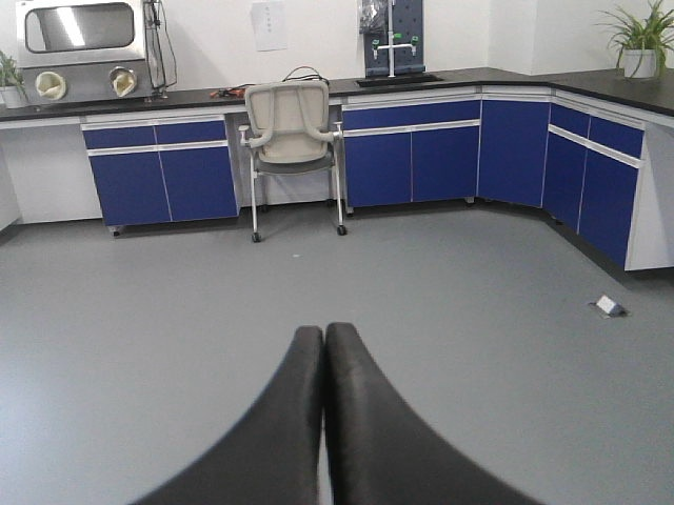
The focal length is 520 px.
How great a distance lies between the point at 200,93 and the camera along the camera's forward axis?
3186 mm

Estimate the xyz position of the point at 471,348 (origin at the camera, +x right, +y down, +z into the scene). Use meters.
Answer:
(0.506, 0.409, 1.799)

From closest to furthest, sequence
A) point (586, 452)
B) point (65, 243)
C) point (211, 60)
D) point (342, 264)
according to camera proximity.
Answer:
point (586, 452), point (342, 264), point (65, 243), point (211, 60)

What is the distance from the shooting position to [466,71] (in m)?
3.337

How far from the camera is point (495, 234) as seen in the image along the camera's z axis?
271.3 cm

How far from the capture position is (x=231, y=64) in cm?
338.5

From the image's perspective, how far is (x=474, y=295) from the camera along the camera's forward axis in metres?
2.139

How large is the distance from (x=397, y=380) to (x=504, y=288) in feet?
2.484

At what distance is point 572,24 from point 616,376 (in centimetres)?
200.6

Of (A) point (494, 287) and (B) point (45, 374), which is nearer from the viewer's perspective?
(B) point (45, 374)

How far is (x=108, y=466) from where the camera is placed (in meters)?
1.424

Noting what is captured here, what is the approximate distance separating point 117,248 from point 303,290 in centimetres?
125.6

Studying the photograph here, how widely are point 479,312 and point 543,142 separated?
115.0 cm

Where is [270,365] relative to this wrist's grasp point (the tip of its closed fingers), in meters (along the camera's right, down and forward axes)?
(-0.184, 0.434, 1.664)

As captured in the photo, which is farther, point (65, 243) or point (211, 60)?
point (211, 60)

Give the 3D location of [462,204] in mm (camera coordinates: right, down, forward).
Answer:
(850, -156, 3194)

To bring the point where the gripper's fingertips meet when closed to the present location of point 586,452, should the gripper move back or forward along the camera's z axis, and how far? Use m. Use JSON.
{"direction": "forward", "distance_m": 1.227}

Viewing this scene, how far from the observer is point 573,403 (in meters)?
1.515

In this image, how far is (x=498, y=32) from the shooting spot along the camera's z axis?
10.671ft

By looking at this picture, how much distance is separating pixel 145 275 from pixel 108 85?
110.9cm

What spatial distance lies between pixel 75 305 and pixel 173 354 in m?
0.717

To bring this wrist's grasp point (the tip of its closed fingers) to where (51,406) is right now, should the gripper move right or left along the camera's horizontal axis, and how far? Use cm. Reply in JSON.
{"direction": "left", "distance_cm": 87.6}

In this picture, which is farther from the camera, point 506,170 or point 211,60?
point 211,60

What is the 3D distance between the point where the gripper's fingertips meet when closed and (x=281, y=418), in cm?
4.2

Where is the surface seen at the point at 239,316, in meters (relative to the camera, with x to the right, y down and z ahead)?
(-0.343, 0.351, 2.120)

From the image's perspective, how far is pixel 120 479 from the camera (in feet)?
4.527

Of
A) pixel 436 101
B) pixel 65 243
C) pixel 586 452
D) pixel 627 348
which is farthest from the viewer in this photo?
pixel 65 243
